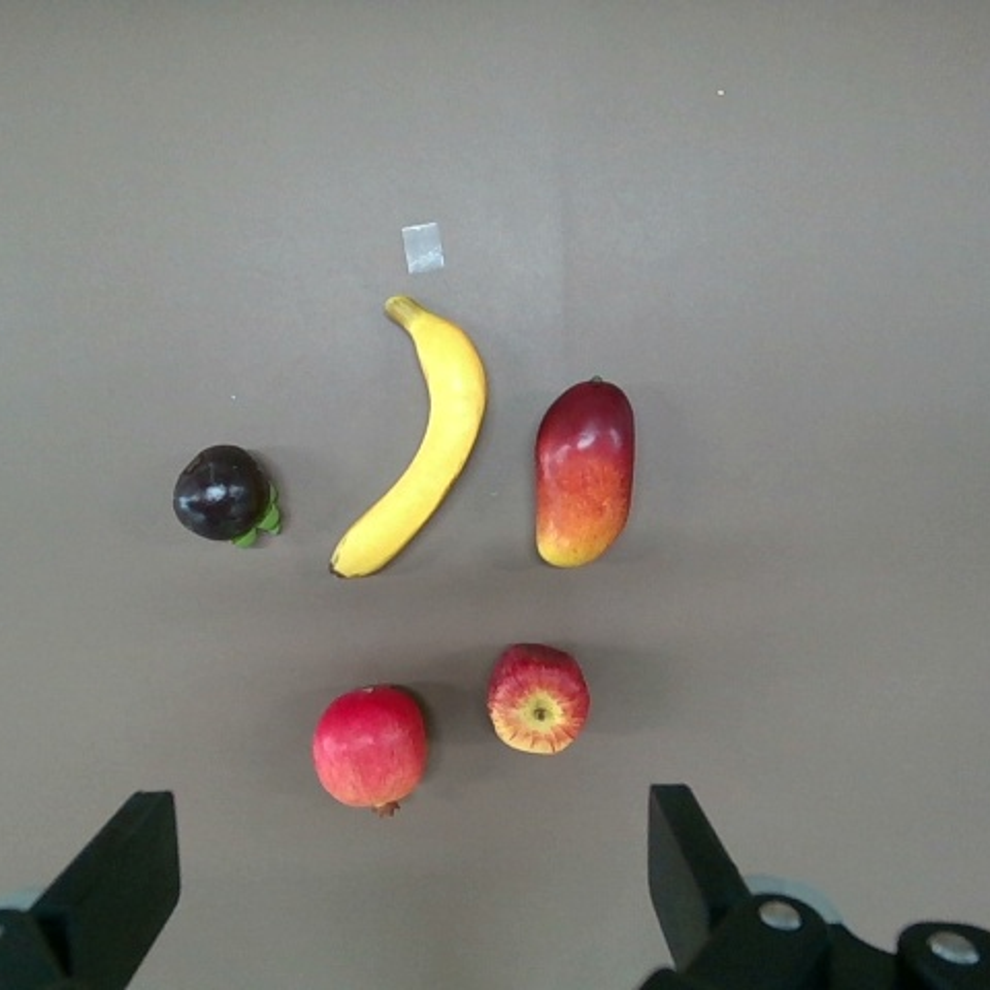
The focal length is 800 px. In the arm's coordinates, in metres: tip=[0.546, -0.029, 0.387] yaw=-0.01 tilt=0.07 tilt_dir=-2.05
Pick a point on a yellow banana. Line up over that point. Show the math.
Yellow banana: pixel (376, 537)
Going straight down, the gripper lands at: (472, 506)
Offset right in the image ≈ -0.063 m
Offset up in the image ≈ -0.014 m
Image right, in the arm's axes = (cos(yaw), sin(yaw)) = (cos(-0.01), sin(-0.01)) = (1.000, -0.010)
Image up, in the arm's axes = (-sin(yaw), cos(yaw)) = (0.010, 1.000)
Move = offset right × image right + offset up × image up = -0.063 × (1.000, -0.010) + (-0.014) × (0.010, 1.000) = (-0.063, -0.013) m
New position = tip + move = (0.546, -0.029) + (-0.063, -0.013) = (0.483, -0.042) m
Distance to move = √((-0.063)² + (-0.013)²) = 0.064 m
Lined up before moving (within 0.02 m)? 0.064 ≥ 0.02, so no
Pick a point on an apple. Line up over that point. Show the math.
Apple: pixel (537, 685)
Going straight down, the gripper lands at: (472, 506)
Offset right in the image ≈ 0.040 m
Offset up in the image ≈ -0.108 m
Image right, in the arm's axes = (cos(yaw), sin(yaw)) = (cos(-0.01), sin(-0.01)) = (1.000, -0.010)
Image up, in the arm's axes = (-sin(yaw), cos(yaw)) = (0.010, 1.000)
Move = offset right × image right + offset up × image up = 0.040 × (1.000, -0.010) + (-0.108) × (0.010, 1.000) = (0.039, -0.108) m
New position = tip + move = (0.546, -0.029) + (0.039, -0.108) = (0.585, -0.137) m
Distance to move = √(0.039² + (-0.108)²) = 0.115 m
Lined up before moving (within 0.02 m)? 0.115 ≥ 0.02, so no
